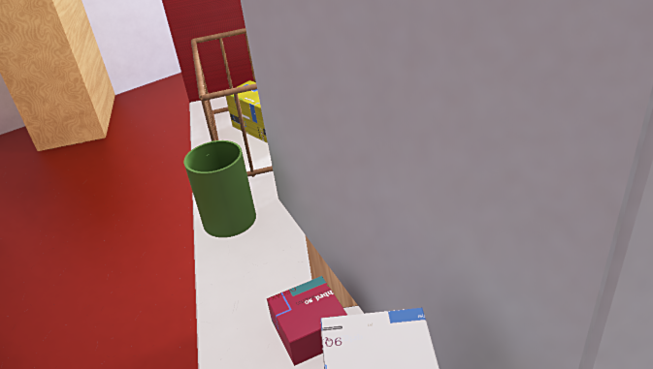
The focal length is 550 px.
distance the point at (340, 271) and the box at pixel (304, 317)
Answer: 9.4 centimetres
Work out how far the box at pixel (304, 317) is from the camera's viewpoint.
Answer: 59.4 centimetres
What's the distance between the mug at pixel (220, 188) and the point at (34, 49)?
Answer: 207.2 centimetres
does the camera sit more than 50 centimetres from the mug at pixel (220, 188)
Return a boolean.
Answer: True
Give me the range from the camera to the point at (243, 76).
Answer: 122.2 centimetres
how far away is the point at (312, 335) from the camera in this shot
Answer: 58.0 centimetres
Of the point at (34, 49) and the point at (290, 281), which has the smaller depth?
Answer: The point at (290, 281)
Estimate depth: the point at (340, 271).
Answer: 67.0 centimetres
